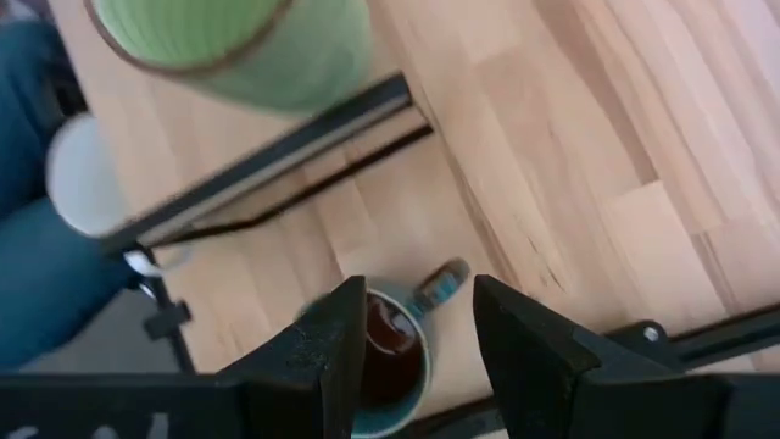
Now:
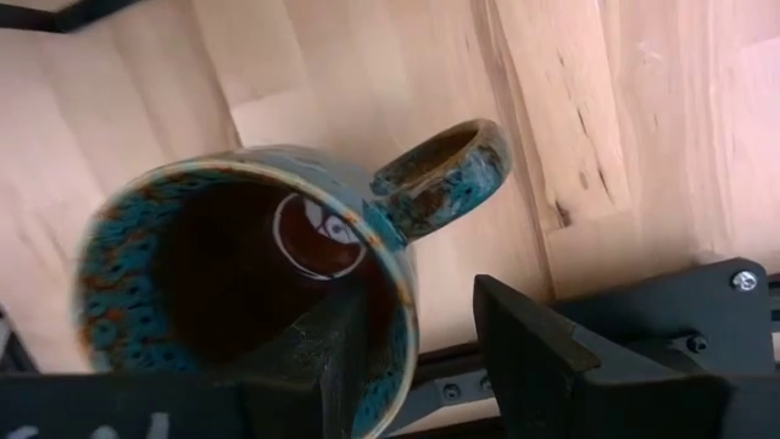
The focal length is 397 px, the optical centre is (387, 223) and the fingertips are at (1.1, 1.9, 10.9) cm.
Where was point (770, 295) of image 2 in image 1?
[674, 345]
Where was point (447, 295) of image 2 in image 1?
[465, 369]
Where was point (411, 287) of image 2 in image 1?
[429, 338]
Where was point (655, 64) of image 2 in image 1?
[568, 212]
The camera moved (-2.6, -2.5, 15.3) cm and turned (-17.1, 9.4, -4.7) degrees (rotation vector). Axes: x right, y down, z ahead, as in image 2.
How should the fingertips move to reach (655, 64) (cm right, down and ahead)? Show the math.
In image 1: (568, 212)
Lens distortion: small
With the camera's turn undone = (568, 212) rotated by (17.1, -9.4, 4.7) degrees = (506, 106)
Shift in x = 506 − 655 = -149 px
Pixels from centre = 506 − 387 = 119 px
Depth = (focal length × move right − pixels from centre × move ahead) ÷ shift = (397 × (-2.6) − 119 × 15.3) ÷ (-149) = (-1032.2 − 1820.7) ÷ (-149) = -2852.9 ÷ (-149) = 19.1 cm
Right of the camera ≈ 13.1 cm
Down from the camera ≈ -7.8 cm
Offset = (right, down, depth) − fingertips = (13.1, -7.8, 19.1) − (1.1, 1.9, 10.9) = (12.0, -9.7, 8.2) cm
Between the fingers? no
